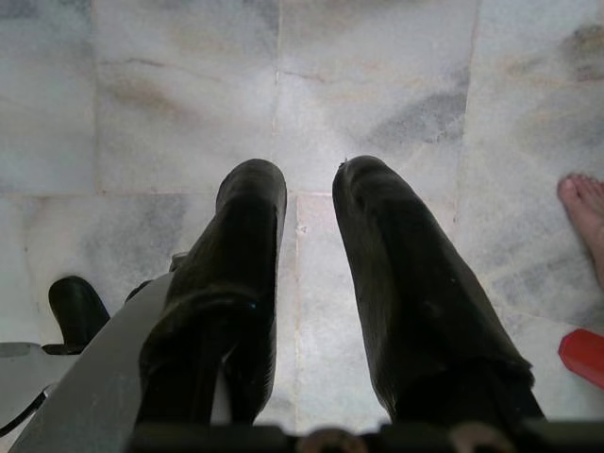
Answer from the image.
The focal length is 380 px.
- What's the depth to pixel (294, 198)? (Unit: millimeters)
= 628
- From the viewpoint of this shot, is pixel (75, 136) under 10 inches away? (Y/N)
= N
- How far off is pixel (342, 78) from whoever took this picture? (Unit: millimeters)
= 620
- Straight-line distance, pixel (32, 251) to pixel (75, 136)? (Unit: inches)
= 7.8
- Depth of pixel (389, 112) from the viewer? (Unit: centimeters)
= 63.3
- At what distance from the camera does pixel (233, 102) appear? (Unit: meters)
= 0.607
